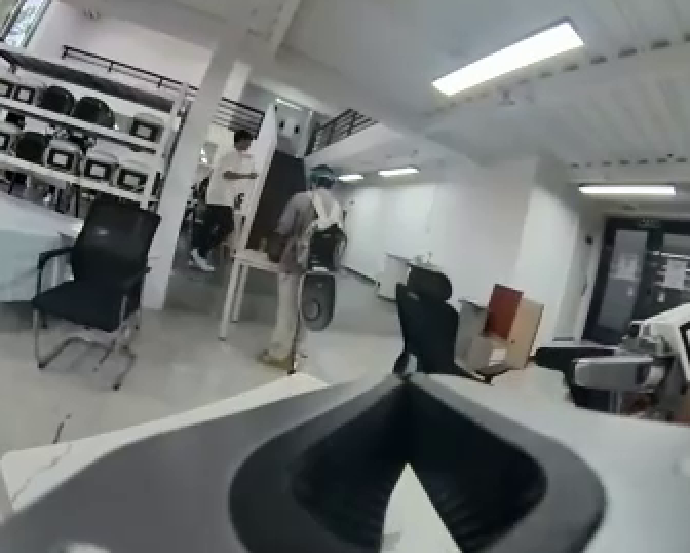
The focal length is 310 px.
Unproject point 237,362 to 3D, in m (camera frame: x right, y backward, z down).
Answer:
(-0.843, -2.413, 0.680)

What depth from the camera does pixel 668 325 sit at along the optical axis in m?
0.213

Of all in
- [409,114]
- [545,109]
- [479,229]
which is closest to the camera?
[545,109]

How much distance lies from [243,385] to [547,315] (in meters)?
3.957

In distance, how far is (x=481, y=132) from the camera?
11.120 ft

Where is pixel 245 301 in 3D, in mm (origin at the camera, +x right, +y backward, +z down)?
(-1271, -3979, 328)

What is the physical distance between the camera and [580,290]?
407.1 centimetres

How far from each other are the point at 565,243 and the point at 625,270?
1229 mm

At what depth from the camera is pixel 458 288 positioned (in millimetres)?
4168

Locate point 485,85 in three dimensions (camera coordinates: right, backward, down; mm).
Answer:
(1304, -2372, -1801)

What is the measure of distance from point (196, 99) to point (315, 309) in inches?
90.87

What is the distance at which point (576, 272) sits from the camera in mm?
3942

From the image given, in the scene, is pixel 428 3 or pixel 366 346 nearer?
pixel 428 3

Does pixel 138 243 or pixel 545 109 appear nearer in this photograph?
pixel 138 243

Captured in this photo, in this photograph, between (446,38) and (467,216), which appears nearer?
(446,38)

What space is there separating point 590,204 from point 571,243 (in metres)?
0.790

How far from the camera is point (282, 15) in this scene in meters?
1.977

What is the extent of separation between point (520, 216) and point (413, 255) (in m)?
1.925

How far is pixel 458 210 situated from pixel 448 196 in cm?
33.1

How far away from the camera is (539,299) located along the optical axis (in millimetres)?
3734

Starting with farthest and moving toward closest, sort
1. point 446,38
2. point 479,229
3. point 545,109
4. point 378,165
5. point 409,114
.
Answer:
point 378,165 > point 479,229 > point 409,114 > point 545,109 > point 446,38

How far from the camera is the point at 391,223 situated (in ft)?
17.728

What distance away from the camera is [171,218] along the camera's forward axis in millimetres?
2811
